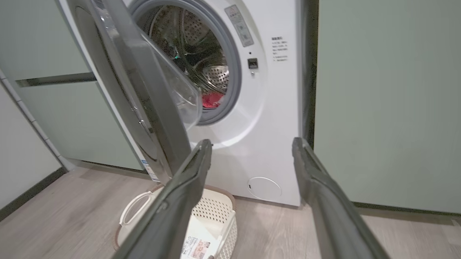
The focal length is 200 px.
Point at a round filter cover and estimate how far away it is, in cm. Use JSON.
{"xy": [265, 188], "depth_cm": 63.1}
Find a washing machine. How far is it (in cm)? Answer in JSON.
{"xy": [271, 120], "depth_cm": 48.7}
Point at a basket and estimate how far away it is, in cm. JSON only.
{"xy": [230, 222], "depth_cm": 46.2}
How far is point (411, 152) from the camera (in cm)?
43.6
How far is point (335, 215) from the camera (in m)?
0.062
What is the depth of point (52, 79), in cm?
69.8
